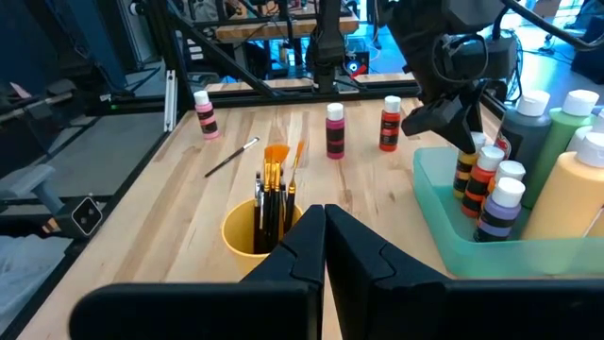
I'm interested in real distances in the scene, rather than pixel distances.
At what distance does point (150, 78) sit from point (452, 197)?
370.2 centimetres

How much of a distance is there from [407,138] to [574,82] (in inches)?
123.60

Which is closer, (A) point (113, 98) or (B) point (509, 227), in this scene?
(B) point (509, 227)

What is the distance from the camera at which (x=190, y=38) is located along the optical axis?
687 millimetres

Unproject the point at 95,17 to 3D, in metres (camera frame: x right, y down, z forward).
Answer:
(-2.109, -1.535, 3.117)

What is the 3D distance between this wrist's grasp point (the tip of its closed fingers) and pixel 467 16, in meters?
0.28

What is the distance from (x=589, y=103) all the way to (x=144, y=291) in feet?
1.53

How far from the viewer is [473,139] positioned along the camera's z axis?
40.4cm

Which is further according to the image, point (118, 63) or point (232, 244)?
point (118, 63)

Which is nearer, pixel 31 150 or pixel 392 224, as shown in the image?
pixel 392 224

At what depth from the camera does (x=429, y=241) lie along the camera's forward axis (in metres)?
0.39

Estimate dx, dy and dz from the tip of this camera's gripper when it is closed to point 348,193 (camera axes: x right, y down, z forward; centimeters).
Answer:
(6.6, 2.4, 37.5)

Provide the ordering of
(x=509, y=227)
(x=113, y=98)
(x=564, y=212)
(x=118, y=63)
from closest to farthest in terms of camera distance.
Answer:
(x=564, y=212)
(x=509, y=227)
(x=113, y=98)
(x=118, y=63)

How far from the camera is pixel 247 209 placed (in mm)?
326

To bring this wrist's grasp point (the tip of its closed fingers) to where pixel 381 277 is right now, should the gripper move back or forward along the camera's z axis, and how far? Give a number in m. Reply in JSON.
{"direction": "back", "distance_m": 0.049}

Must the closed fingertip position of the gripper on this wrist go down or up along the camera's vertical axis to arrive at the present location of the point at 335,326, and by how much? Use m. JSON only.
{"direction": "down", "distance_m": 0.147}

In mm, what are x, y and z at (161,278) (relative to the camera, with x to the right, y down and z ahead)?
(-171, 138, 376)

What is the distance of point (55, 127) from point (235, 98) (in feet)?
8.11

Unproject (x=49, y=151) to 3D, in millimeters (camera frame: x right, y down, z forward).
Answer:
(-1942, -114, 2341)

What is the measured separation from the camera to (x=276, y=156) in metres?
0.32

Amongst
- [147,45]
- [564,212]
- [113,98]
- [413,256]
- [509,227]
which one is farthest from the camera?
[147,45]

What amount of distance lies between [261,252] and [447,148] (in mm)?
309

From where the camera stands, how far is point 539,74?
2.93 metres

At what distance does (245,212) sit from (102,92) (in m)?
0.68

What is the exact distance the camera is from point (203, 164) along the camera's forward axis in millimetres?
580

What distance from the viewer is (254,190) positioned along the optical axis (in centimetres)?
50.7

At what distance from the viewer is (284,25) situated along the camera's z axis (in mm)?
1612
